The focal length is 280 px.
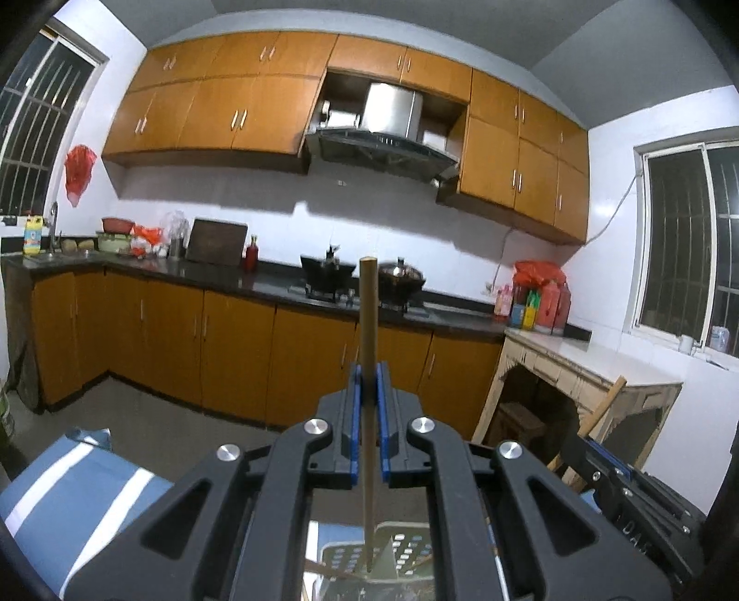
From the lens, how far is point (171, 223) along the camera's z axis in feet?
5.20

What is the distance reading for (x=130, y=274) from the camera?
45.13 inches

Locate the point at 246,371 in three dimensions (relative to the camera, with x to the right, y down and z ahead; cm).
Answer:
(-61.0, 35.1, 129.7)

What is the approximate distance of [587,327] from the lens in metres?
1.52

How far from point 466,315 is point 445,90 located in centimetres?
146.4

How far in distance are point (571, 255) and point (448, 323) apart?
52.26 inches

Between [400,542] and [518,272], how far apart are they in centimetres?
204.9

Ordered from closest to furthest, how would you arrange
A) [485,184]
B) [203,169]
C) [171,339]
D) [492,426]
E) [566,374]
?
[566,374], [171,339], [492,426], [485,184], [203,169]

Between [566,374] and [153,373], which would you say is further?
[153,373]

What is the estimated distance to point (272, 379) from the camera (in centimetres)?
131.8

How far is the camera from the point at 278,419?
136.4cm

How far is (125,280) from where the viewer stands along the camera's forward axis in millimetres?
1142

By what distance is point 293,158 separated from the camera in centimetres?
142.3

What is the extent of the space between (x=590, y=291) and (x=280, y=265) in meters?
2.15

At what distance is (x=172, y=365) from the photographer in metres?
1.25

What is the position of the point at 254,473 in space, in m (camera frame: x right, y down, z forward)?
(-0.032, 0.048, 0.064)

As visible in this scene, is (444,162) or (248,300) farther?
(444,162)
